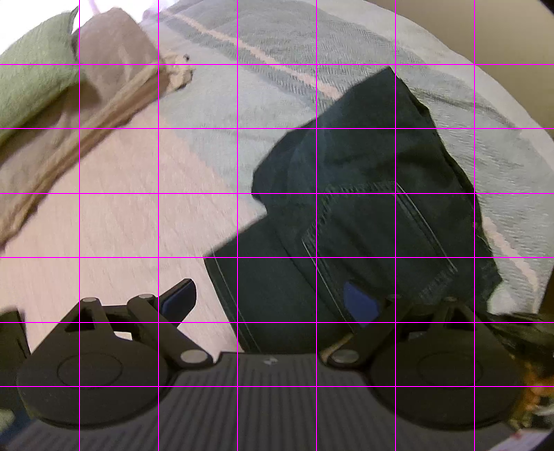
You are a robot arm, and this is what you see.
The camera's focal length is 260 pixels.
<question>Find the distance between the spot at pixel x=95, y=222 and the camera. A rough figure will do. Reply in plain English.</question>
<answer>Roughly 15 in from the viewpoint.</answer>
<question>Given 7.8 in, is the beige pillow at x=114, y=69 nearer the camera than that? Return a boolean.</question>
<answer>False</answer>
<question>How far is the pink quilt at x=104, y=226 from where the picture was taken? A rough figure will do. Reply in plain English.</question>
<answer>15 in or so.</answer>
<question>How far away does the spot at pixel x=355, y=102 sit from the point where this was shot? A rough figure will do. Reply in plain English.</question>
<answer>That's 10 in.</answer>
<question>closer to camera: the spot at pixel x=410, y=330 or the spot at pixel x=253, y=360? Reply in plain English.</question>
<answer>The nearer one is the spot at pixel x=253, y=360.</answer>
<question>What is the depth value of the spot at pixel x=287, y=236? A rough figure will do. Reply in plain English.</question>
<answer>The camera is 12 in from the spot at pixel x=287, y=236.</answer>
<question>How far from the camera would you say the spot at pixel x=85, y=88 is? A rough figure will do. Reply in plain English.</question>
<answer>Looks like 14 in.</answer>
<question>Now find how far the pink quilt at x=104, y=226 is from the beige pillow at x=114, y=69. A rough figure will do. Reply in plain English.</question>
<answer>Straight line: 13 in.</answer>
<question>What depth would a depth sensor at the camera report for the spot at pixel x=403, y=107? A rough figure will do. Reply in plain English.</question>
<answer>The spot at pixel x=403, y=107 sits about 9 in away.</answer>
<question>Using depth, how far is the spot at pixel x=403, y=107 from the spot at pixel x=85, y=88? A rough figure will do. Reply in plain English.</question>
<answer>Around 22 in.</answer>
